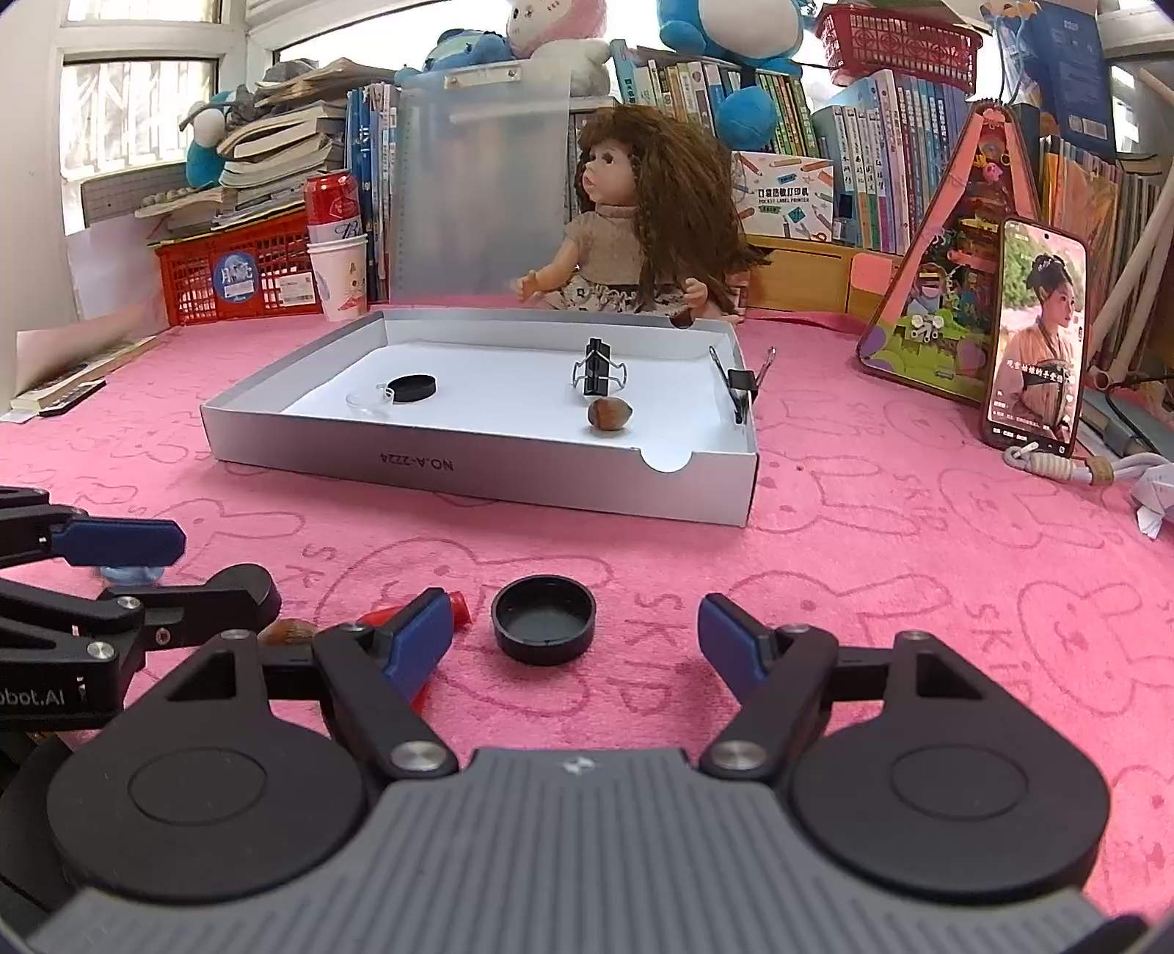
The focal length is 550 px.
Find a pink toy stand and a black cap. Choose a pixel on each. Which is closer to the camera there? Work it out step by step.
Pink toy stand: at (946, 243), depth ≈ 33.3 cm
Black cap: at (544, 617), depth ≈ 17.6 cm
Comparison: 17.6 < 33.3
Closer to the camera: black cap
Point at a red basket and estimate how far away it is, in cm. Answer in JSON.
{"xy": [234, 275], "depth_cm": 66.3}
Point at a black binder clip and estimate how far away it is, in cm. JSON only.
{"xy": [597, 368], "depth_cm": 34.2}
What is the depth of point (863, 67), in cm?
46.3
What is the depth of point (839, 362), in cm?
44.2
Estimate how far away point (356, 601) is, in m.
0.188
